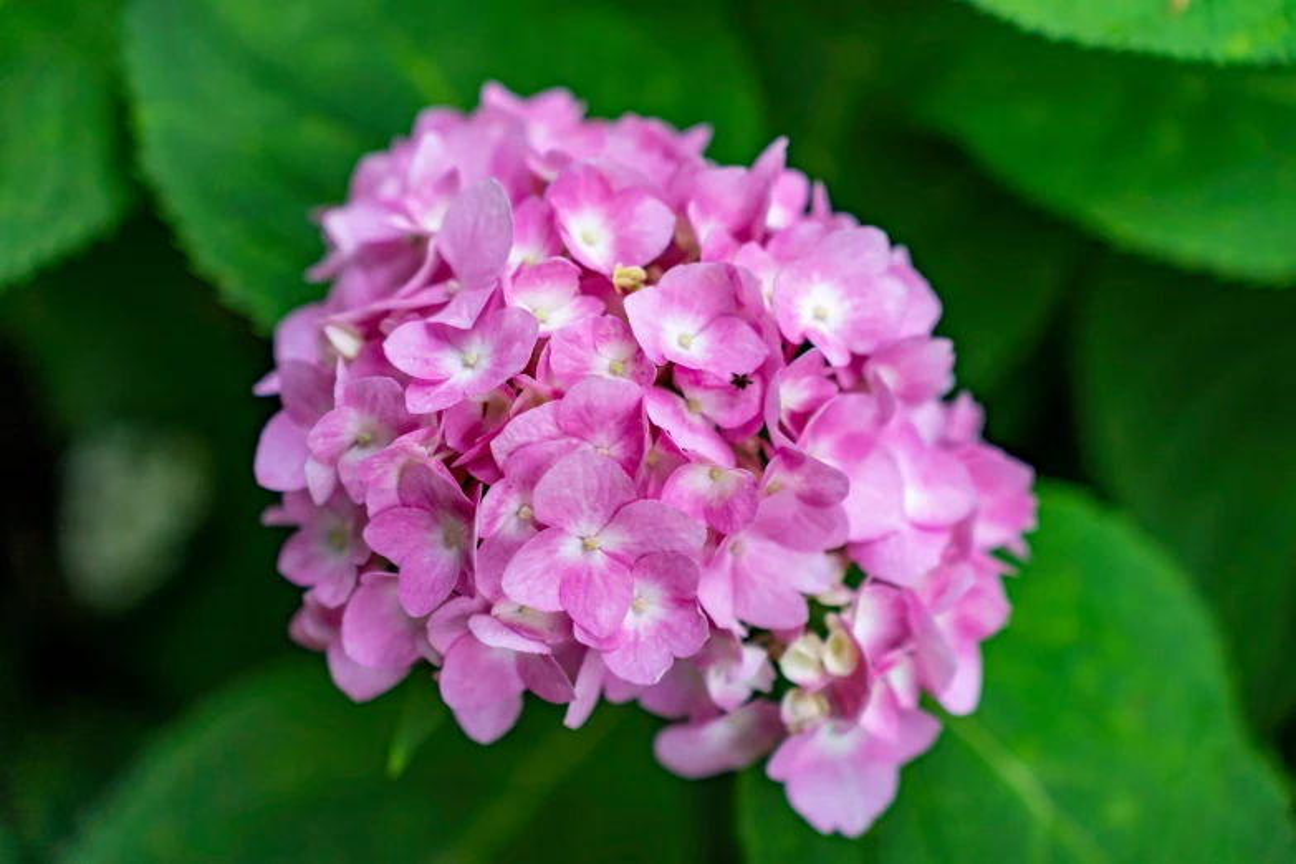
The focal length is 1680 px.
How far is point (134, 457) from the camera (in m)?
0.536
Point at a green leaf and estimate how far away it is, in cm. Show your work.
Pixel: (355, 813)
Edges: (121, 783), (697, 793)
Span in the image = √((697 - 121)² + (793 - 783)²) = 576 px
Physical span ≈ 14.2 cm
Distance = focal length · physical span / span in the image = 1680 · 14.2 / 576 = 41.4 cm
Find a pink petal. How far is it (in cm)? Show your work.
Pixel: (719, 742)
Edges: (657, 760), (782, 724)
Span in the image = √((782 - 657)² + (760 - 724)²) = 130 px
Physical span ≈ 2.5 cm
Distance = focal length · physical span / span in the image = 1680 · 2.5 / 130 = 32.3 cm
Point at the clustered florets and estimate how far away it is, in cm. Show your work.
Pixel: (634, 449)
Edges: (323, 264), (979, 654)
Span in the image = √((979 - 323)² + (654 - 264)²) = 763 px
Physical span ≈ 14.0 cm
Distance = focal length · physical span / span in the image = 1680 · 14.0 / 763 = 30.8 cm
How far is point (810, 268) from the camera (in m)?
0.318
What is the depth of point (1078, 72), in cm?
43.3
